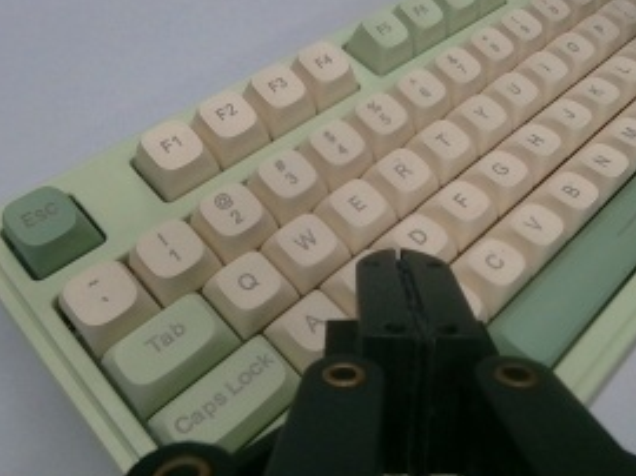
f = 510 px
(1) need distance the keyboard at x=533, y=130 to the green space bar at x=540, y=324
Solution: 6.9 centimeters.
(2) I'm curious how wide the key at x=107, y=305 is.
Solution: 1.7 centimeters.
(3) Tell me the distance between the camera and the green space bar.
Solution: 12.9 centimeters.
